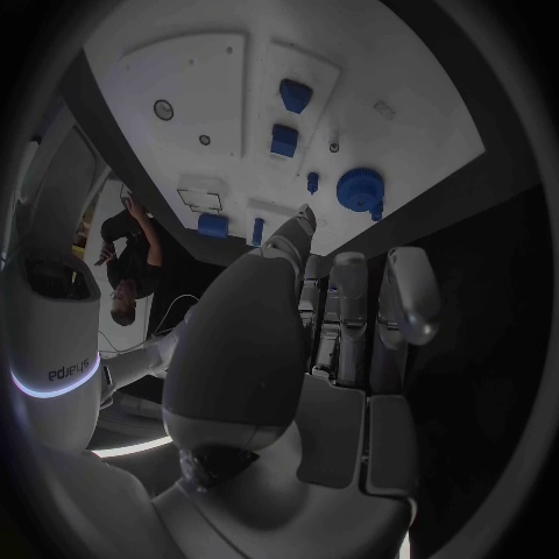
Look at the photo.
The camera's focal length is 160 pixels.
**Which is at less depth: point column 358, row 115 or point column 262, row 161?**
point column 358, row 115

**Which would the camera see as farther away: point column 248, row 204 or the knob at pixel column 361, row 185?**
point column 248, row 204

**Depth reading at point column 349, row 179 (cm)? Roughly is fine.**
16

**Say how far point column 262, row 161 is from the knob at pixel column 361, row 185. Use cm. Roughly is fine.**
12

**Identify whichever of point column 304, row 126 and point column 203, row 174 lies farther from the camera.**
point column 203, row 174

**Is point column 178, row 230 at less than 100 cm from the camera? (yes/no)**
yes

